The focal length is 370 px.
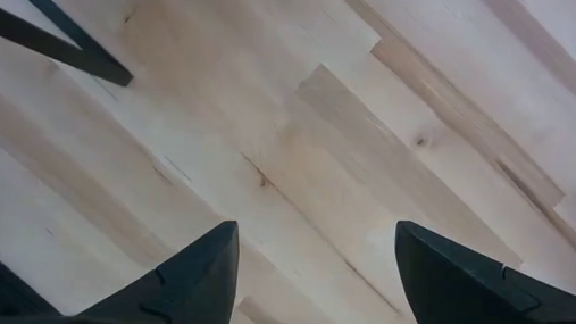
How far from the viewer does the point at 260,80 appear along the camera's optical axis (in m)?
0.274

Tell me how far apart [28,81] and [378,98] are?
25.7 centimetres

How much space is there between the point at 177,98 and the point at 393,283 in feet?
0.703

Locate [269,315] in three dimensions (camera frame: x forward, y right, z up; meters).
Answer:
(0.282, -0.014, -0.118)

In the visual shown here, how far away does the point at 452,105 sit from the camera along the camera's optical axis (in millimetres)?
275

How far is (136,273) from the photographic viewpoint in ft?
0.919

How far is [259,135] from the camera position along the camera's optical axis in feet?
0.905

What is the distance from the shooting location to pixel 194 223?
27.9 cm

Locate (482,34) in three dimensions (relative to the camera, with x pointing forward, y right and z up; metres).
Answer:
(0.272, 0.142, 0.093)

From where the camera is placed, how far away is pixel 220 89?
0.274m

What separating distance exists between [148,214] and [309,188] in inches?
4.82

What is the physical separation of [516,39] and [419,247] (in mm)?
252

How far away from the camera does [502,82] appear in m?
0.274

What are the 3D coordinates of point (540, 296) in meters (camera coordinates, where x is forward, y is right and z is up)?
(0.063, 0.044, -0.024)

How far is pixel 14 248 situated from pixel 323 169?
241 mm

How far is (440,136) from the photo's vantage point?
0.276 meters

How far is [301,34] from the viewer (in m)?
0.272

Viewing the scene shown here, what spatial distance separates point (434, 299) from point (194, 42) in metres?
0.244
